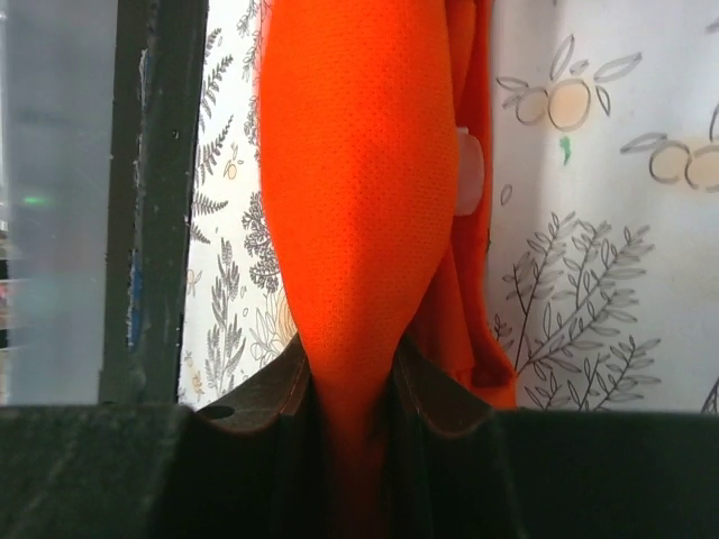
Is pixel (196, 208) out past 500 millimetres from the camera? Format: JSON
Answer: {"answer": false}
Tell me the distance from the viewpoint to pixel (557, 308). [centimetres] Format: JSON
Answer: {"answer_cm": 12.2}
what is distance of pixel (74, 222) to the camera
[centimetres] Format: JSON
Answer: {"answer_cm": 40.2}
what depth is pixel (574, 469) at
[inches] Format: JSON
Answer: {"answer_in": 1.2}
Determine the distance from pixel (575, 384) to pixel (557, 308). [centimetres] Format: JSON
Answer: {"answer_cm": 2.1}
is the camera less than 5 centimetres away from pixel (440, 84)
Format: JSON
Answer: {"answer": false}
